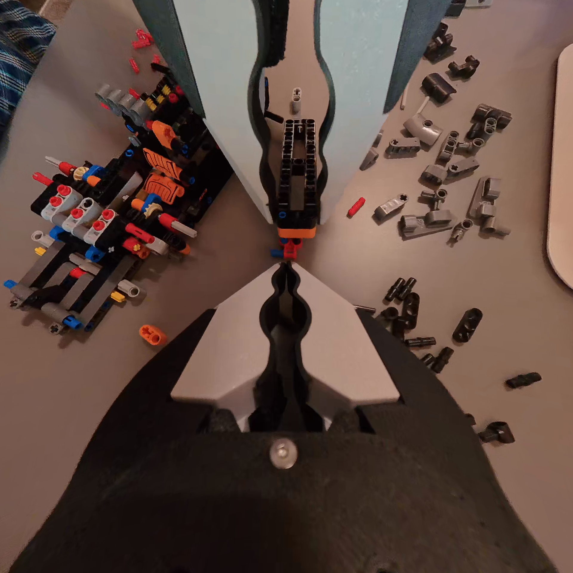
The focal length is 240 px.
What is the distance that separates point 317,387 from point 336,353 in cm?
1.3

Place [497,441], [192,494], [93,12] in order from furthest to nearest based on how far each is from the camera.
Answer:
[93,12] > [497,441] > [192,494]

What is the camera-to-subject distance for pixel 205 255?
16.7 centimetres

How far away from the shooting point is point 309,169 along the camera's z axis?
0.154m

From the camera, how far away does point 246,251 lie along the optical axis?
167 mm

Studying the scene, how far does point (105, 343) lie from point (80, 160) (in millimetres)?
152

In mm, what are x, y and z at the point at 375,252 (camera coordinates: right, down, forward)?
(60, -23, 162)

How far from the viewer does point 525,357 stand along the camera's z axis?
14.0 cm

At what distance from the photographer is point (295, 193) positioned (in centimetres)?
14.9

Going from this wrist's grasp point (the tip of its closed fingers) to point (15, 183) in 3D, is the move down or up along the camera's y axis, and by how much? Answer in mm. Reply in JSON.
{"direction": "up", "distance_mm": 66}

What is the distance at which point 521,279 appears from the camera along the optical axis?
152mm

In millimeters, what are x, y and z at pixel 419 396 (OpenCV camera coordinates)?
(36, 29, 64)

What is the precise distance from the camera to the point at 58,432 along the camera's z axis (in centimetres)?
14.0

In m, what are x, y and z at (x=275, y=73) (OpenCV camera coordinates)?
(-0.010, -0.186, 0.210)

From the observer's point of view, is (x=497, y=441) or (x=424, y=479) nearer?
(x=424, y=479)

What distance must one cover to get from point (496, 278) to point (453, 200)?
2.38 inches

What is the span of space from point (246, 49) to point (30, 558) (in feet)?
0.435

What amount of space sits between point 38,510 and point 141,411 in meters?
0.150

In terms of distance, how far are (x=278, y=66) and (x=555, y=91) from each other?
0.732ft

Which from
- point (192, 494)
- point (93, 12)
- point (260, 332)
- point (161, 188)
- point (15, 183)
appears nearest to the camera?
point (192, 494)

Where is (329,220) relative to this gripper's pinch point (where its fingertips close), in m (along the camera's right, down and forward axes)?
(0.030, -0.032, 0.018)

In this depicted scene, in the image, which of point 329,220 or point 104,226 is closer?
point 104,226

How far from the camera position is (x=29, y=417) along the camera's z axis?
0.143 m

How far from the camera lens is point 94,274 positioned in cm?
16.0

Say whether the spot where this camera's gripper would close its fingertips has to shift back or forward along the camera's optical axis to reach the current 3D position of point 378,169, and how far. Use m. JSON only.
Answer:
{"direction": "forward", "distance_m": 0.027}

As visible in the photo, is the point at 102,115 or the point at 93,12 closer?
the point at 102,115

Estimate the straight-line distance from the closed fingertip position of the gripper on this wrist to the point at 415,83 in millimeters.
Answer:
192
